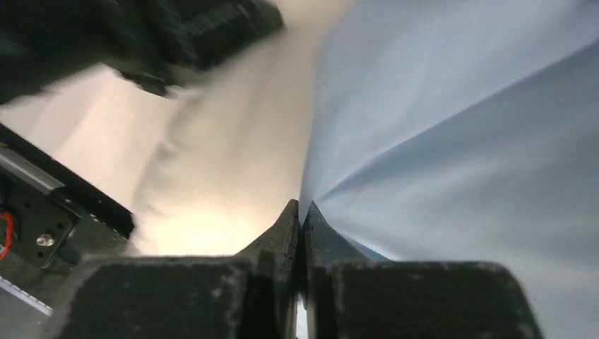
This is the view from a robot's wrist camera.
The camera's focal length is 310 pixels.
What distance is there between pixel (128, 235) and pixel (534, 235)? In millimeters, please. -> 408 millimeters
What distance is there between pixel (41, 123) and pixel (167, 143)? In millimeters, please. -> 139 millimeters
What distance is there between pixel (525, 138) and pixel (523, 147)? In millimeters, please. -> 8 millimeters
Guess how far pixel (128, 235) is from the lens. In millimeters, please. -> 348 millimeters
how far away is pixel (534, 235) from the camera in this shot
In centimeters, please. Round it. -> 25 centimeters
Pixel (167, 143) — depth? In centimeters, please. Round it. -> 34 centimeters
